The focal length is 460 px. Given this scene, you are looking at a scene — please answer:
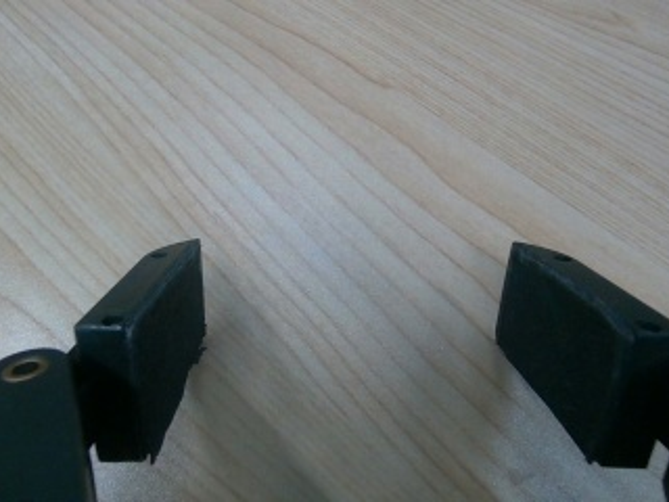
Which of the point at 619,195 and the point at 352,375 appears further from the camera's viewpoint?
the point at 619,195

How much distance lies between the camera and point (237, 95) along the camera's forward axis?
147mm

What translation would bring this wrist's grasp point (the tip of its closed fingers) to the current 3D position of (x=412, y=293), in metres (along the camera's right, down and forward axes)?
(0.018, 0.004, 0.002)

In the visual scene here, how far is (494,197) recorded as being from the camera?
0.434 ft

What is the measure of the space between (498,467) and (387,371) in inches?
1.16

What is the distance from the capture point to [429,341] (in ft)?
0.358

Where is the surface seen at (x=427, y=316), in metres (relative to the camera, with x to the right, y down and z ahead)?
(0.022, 0.016, 0.112)

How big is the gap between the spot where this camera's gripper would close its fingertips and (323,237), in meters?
0.014

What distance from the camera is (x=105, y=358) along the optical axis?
0.062m

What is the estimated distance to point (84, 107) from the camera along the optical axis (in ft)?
0.460

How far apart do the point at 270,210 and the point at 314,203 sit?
12 mm

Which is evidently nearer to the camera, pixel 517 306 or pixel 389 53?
pixel 517 306

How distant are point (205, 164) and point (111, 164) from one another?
0.091 feet

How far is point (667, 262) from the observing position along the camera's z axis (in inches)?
4.93

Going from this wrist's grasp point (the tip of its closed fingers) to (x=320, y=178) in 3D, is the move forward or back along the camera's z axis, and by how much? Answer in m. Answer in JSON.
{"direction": "forward", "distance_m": 0.019}

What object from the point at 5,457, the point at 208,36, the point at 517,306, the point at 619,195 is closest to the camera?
the point at 5,457

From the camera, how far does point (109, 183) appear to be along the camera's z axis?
0.126 m

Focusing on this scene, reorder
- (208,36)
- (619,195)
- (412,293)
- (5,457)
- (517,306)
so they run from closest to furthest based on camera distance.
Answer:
1. (5,457)
2. (517,306)
3. (412,293)
4. (619,195)
5. (208,36)

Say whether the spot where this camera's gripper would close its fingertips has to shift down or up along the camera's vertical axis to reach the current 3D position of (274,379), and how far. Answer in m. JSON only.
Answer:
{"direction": "down", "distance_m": 0.023}

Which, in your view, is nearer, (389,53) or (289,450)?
(289,450)

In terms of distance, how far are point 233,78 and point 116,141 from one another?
4.4 centimetres

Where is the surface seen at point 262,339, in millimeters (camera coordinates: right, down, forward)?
(-17, 21, 106)

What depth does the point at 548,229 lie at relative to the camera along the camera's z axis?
128 millimetres

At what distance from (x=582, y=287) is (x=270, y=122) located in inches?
3.98

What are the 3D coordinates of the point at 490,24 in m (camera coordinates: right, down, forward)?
(0.058, -0.085, 0.174)

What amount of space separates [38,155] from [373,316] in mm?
108

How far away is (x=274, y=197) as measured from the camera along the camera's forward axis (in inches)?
5.01
